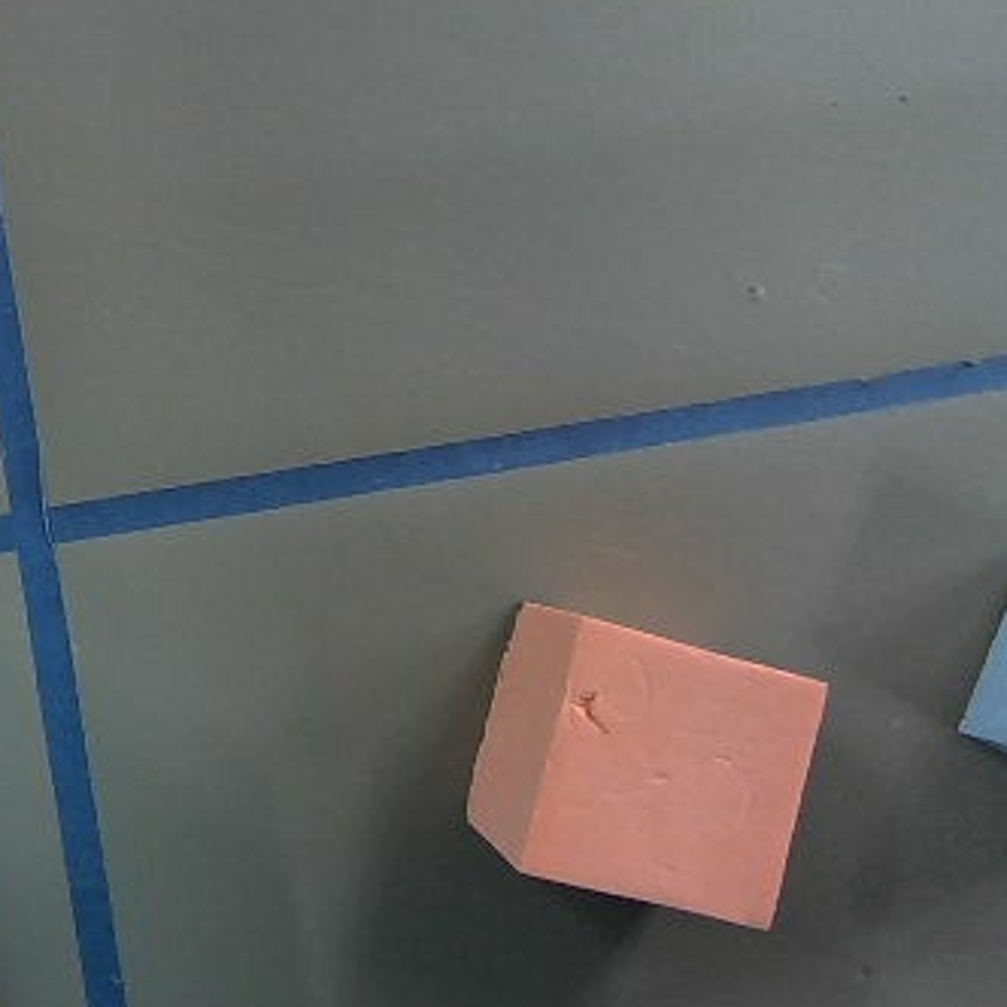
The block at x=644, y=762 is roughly 78 mm across.
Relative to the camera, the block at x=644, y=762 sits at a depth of 327 mm.
